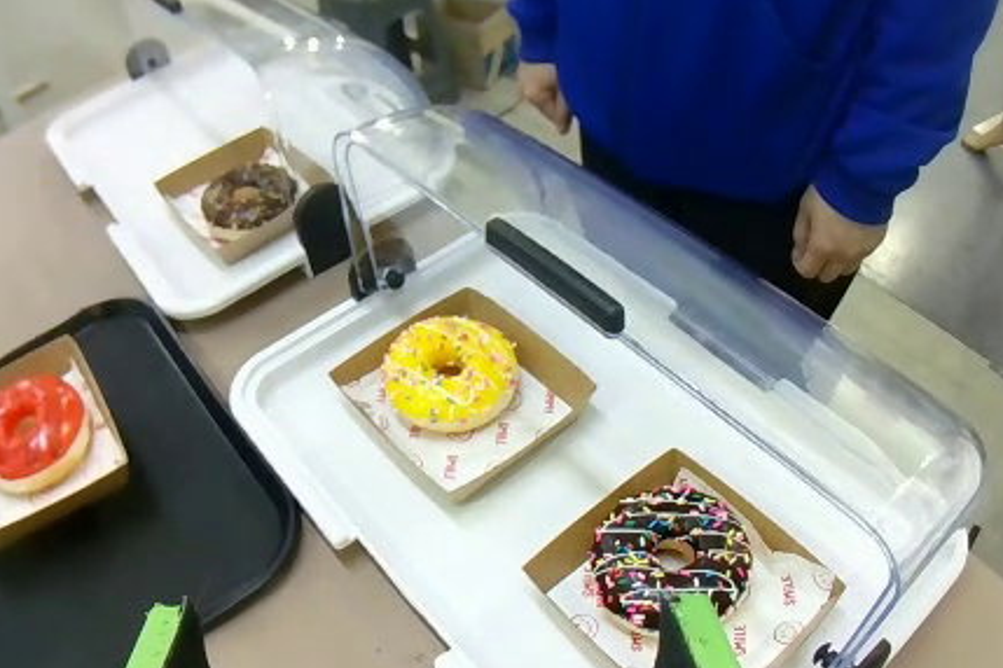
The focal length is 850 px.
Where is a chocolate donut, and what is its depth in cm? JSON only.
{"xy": [258, 192], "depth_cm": 75.8}
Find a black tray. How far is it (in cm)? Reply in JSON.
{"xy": [45, 615], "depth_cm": 51.2}
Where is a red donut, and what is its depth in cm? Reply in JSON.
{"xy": [29, 433], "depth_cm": 53.4}
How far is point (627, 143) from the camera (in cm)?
77.7
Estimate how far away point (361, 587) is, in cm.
51.6
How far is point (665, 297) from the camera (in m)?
0.479
